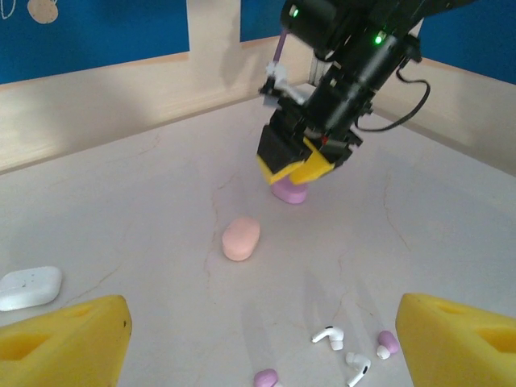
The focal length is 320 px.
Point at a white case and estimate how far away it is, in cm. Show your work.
Location: (30, 288)
Edges: (27, 269), (33, 306)
Size in pixels = sqrt((33 - 27)^2 + (306 - 269)^2) = 37 px
Physical size ≈ 4.1 cm
Distance = focal length * physical size / size in pixels = 320 * 4.1 / 37 = 35.5 cm
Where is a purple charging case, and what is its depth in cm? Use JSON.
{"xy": [289, 193], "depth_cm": 46.8}
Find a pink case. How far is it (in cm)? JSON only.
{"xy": [241, 238], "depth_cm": 38.8}
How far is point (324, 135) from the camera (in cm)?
33.4
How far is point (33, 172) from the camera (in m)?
0.50
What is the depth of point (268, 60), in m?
0.77
